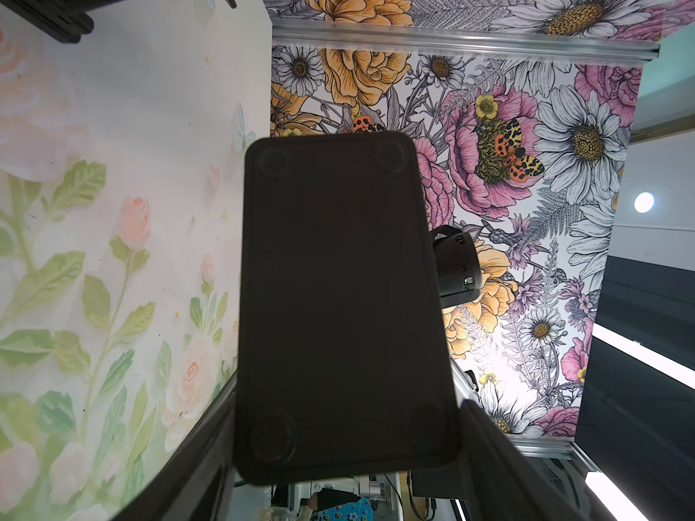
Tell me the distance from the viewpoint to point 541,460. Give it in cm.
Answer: Around 7.1 centimetres.
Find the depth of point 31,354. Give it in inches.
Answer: 8.0 inches, roughly.
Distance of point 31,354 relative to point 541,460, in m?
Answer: That's roughly 0.294 metres.
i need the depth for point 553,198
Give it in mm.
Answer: It's about 788 millimetres away.
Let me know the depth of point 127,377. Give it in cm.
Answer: That's 29.5 centimetres.
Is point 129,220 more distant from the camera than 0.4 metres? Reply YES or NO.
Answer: NO
